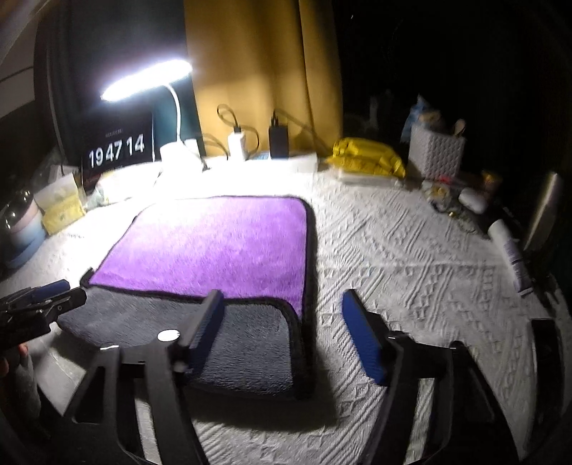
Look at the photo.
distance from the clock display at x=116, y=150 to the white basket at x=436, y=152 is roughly 29.1 inches
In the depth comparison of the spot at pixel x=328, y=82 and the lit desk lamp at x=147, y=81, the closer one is the lit desk lamp at x=147, y=81.
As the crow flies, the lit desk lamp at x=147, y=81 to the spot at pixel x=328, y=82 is 13.0 inches.
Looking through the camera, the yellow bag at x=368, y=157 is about 13.6 inches away.
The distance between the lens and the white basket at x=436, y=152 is 12.7 inches.
